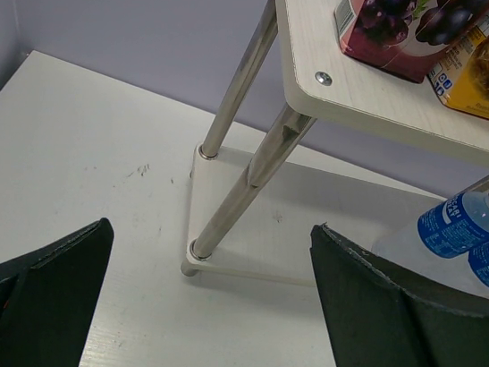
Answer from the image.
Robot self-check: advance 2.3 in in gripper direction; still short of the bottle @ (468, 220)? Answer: yes
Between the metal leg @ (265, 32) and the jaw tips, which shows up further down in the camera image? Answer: the jaw tips
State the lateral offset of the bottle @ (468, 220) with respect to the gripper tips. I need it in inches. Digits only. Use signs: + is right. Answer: 11.2
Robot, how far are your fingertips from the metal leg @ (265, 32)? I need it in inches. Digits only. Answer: 11.0
